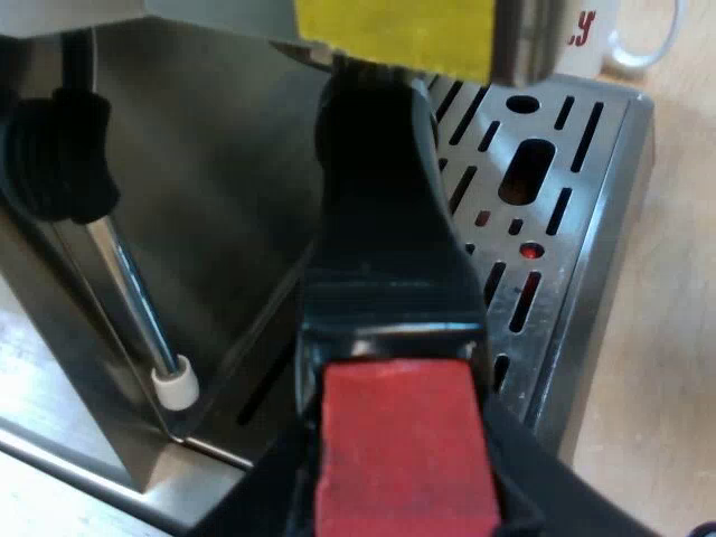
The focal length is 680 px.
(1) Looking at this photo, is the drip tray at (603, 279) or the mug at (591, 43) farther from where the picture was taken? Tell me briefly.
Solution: The mug, it's more distant.
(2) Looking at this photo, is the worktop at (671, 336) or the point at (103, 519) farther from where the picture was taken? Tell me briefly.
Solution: The worktop at (671, 336), it's more distant.
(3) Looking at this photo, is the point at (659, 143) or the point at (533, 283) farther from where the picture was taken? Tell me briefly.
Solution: The point at (659, 143), it's more distant.
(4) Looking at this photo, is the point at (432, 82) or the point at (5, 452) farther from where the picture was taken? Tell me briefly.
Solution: The point at (432, 82), it's more distant.
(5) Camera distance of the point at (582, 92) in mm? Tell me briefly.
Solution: It's 386 mm away.
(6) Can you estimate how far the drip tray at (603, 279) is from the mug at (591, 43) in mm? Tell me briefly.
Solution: Estimated: 246 mm.
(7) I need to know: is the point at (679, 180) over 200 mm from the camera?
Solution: Yes
